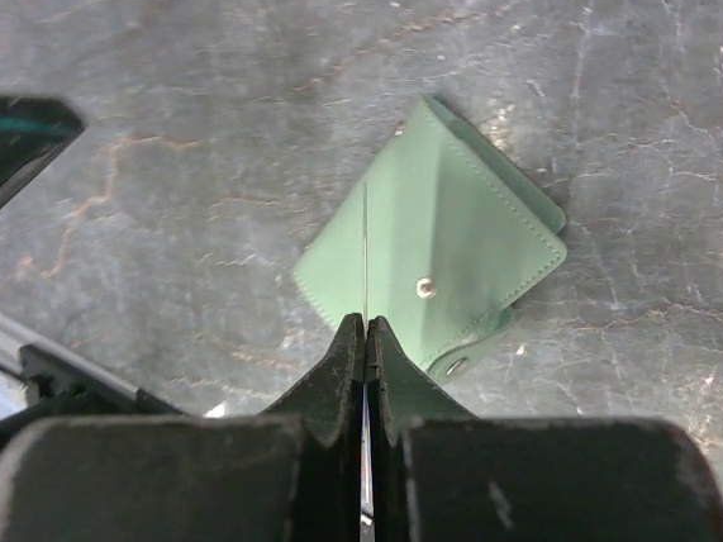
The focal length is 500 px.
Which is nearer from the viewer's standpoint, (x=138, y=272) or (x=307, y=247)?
(x=307, y=247)

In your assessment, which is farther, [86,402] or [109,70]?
[86,402]

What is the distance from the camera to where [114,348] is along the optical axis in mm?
368

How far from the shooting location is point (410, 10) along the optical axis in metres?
0.193

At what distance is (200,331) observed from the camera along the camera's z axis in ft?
1.020

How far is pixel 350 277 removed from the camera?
223mm

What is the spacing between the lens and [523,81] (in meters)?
0.178

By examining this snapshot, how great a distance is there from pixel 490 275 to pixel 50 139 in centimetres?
16.0

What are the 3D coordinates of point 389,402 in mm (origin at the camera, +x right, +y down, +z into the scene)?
(5, 23, 86)

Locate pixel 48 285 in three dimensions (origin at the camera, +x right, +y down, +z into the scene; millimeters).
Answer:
(-248, 12, 396)

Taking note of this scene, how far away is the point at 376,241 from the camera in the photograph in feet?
0.697

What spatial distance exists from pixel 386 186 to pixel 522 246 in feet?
0.203

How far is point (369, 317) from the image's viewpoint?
22.3 cm

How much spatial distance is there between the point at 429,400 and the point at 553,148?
0.128 metres

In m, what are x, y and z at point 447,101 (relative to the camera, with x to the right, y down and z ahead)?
(0.034, -0.067, 0.195)

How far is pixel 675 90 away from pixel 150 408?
36.6 centimetres

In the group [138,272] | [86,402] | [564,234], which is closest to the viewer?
[564,234]

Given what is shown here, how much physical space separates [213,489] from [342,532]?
0.120 feet

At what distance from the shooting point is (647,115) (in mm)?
161

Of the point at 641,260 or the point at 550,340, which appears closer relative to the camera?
the point at 641,260

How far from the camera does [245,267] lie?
27.6cm

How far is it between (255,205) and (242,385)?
0.113 meters

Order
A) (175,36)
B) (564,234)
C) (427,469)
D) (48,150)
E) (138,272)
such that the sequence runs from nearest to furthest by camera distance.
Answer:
(427,469)
(48,150)
(564,234)
(175,36)
(138,272)
